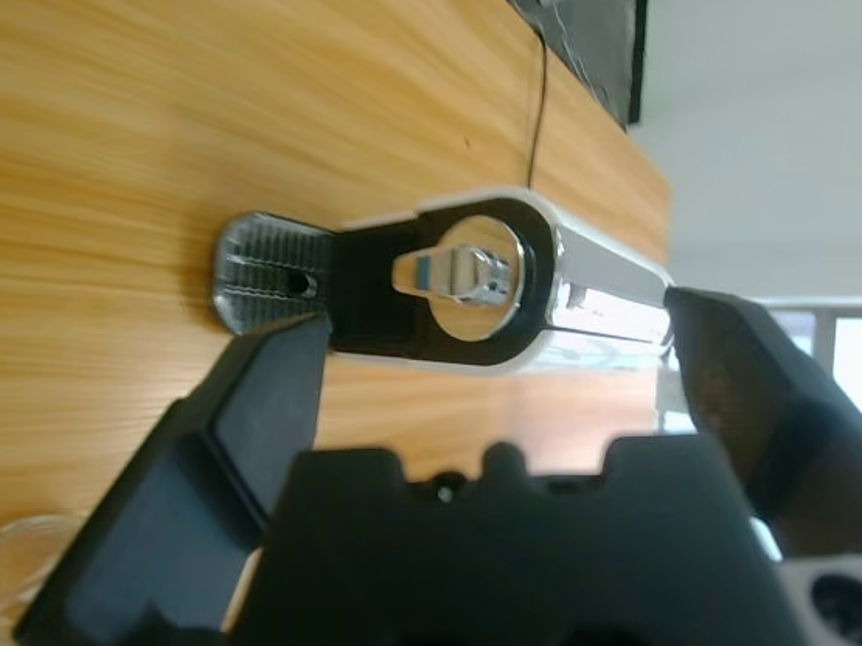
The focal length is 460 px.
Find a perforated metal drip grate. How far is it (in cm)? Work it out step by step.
Location: (269, 261)
Endpoints: (215, 270), (325, 280)
Apparent size = √((325 − 215)² + (280 − 270)²) = 110 px
Physical size ≈ 7.0 cm
Distance from the camera = focal length × physical size ÷ apparent size = 460 × 7.0 ÷ 110 = 29.3 cm
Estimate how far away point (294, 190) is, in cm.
33.6
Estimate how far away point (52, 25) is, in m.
0.22
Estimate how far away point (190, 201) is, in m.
0.28
